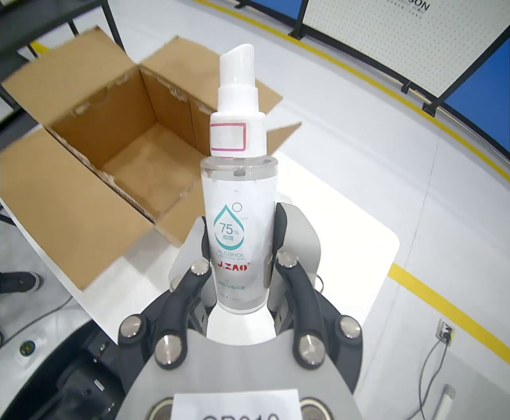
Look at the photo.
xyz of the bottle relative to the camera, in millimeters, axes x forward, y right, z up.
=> 84, -6, 15
